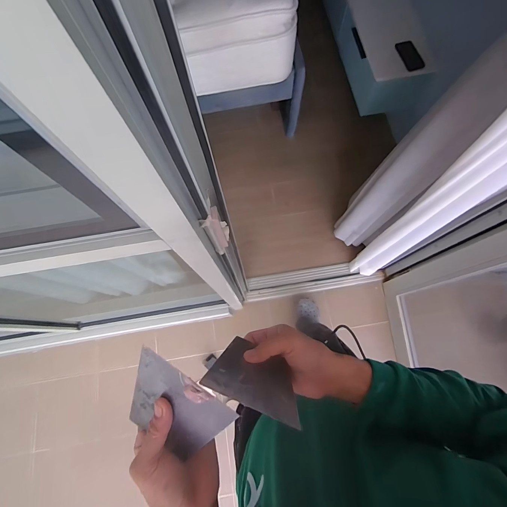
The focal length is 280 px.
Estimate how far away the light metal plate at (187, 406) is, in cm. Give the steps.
Edges: (141, 348), (237, 418)
Actual size ≈ 11.6 cm
Apparent size = √((237 - 141)² + (418 - 348)²) = 119 px
Distance from the camera = focal length · actual size / apparent size = 280 · 11.6 / 119 = 27.3 cm
